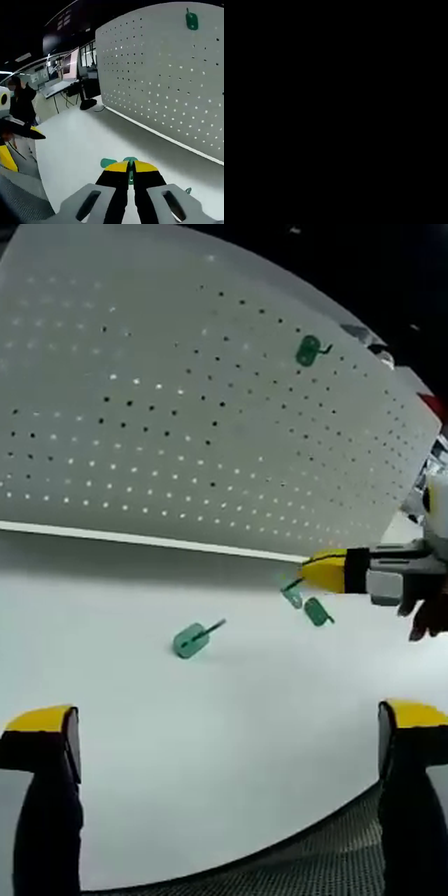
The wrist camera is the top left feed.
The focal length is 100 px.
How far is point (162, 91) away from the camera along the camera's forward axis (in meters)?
0.212

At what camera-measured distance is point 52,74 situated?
12.440 ft

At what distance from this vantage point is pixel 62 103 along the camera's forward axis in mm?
2890

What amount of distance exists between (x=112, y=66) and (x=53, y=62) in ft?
18.142

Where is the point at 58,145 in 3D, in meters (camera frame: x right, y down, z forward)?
(-0.194, 0.113, 0.299)

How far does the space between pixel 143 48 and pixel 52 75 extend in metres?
4.901

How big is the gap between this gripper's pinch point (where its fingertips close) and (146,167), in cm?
4.1

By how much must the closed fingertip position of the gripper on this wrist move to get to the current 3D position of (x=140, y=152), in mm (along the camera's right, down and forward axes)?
(39, 49, 113)

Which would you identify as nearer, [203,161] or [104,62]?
[203,161]

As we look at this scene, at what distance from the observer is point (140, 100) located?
0.287 metres

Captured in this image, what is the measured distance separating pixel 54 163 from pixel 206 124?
418 mm

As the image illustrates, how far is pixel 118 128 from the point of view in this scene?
1.100ft

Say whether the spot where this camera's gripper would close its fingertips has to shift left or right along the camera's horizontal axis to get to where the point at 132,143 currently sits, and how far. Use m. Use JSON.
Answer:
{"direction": "right", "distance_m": 0.023}

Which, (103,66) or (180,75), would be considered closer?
(180,75)

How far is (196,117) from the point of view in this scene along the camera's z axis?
6.28 inches

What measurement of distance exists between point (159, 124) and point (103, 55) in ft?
1.066

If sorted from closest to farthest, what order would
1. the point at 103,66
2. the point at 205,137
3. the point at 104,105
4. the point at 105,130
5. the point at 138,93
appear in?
1. the point at 205,137
2. the point at 138,93
3. the point at 105,130
4. the point at 103,66
5. the point at 104,105

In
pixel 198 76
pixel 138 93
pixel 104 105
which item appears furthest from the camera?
pixel 104 105

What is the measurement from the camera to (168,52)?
158 mm

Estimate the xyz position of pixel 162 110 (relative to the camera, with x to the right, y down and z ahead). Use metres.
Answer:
(0.132, -0.005, 0.232)

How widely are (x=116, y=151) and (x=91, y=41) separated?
244.78 inches

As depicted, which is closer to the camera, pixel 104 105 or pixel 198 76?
pixel 198 76

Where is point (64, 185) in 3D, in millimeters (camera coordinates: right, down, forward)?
(-129, 177, 172)

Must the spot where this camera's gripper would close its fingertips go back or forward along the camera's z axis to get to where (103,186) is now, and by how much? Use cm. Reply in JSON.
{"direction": "back", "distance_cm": 6.8}

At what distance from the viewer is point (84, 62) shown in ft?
17.586

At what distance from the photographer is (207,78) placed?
110 mm

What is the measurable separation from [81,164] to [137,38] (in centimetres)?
36.1
